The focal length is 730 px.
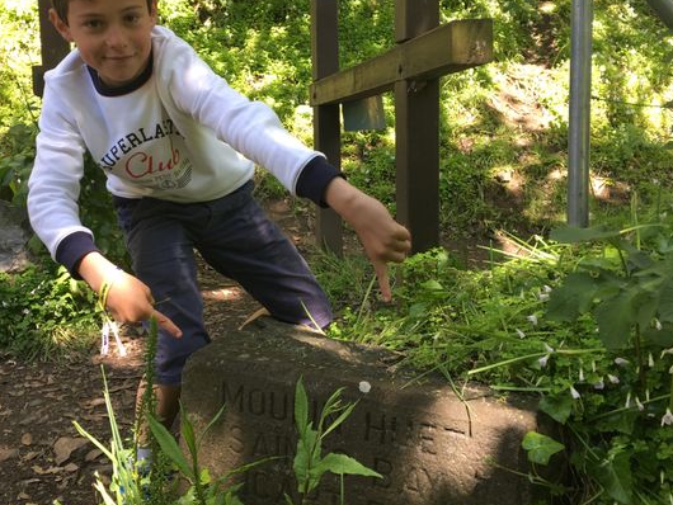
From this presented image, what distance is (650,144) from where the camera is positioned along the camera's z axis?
5.70 m

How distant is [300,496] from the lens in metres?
1.77

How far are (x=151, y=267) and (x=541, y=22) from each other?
21.1 ft

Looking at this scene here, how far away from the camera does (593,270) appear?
167cm

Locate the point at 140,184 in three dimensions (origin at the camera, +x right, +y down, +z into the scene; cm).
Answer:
(-64, -22, 235)

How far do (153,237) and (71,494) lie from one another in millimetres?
906

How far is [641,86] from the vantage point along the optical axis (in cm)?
642

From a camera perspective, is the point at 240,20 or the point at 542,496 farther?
the point at 240,20

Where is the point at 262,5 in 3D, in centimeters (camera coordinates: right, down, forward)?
(-80, -267, 782)

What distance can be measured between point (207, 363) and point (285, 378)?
22cm

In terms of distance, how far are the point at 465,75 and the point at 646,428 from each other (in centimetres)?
551

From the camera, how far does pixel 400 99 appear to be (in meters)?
2.63

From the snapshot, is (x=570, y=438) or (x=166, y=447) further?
(x=570, y=438)

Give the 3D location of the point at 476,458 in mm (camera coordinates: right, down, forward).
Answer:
(309, 456, 1631)

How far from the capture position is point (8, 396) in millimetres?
3165

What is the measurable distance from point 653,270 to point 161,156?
59.6 inches

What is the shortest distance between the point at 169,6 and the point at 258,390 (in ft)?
21.3

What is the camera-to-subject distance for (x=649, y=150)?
5707 mm

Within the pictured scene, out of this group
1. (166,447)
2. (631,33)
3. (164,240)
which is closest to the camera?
(166,447)

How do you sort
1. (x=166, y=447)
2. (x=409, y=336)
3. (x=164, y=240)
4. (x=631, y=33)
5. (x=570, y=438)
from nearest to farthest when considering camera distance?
(x=166, y=447) → (x=570, y=438) → (x=409, y=336) → (x=164, y=240) → (x=631, y=33)

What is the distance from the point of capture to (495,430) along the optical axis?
1611 millimetres

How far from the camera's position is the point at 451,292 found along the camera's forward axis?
2.13 metres
